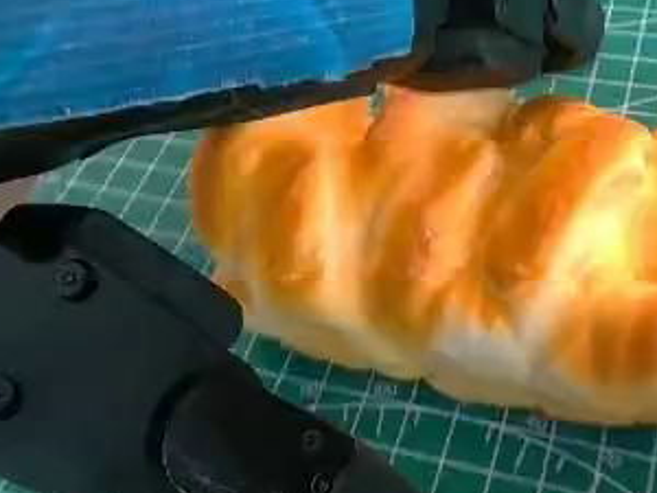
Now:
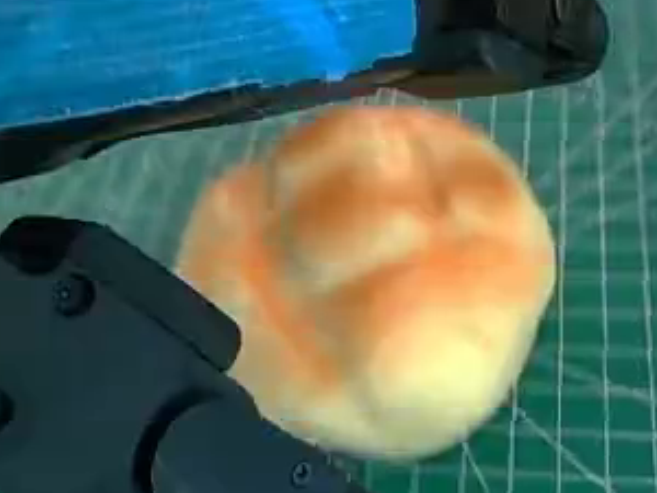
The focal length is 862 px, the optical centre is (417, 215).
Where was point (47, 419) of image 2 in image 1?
on the gripper
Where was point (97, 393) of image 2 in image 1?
on the gripper
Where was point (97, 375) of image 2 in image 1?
on the gripper
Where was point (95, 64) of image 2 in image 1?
on the gripper
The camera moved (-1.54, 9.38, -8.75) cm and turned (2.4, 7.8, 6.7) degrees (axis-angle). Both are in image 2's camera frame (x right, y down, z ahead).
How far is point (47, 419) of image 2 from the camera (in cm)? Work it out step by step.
Same point in image 1: it moves with the camera, so can't triangulate
Depth by eye ≈ 8.0 cm
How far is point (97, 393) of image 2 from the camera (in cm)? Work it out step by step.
Same point in image 1: it moves with the camera, so can't triangulate
Depth by eye ≈ 8.3 cm
